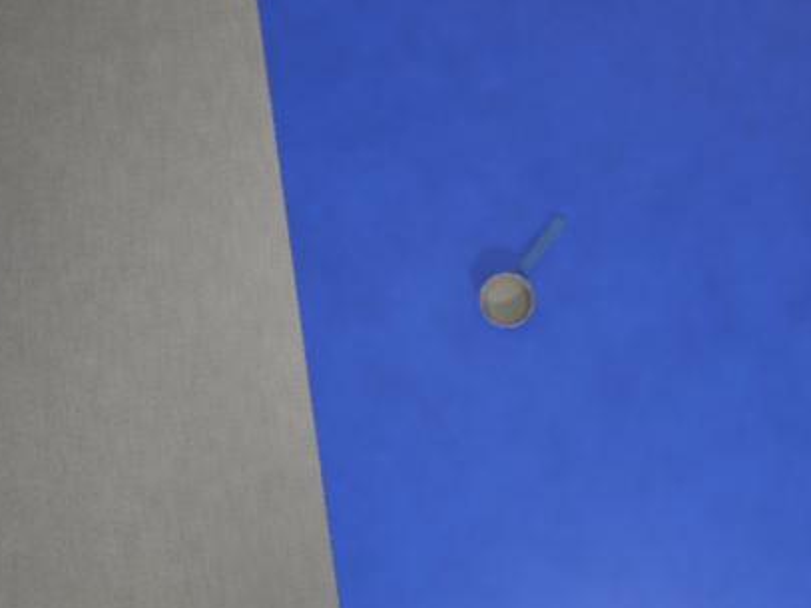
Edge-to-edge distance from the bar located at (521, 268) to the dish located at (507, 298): 1.1 cm
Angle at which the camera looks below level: 81°
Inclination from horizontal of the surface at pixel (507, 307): 1°
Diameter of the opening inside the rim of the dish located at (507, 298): 6.8 cm
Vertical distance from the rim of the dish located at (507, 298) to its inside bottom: 2.6 cm
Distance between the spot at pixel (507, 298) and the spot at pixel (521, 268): 4.4 cm
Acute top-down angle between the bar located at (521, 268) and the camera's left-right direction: 51°
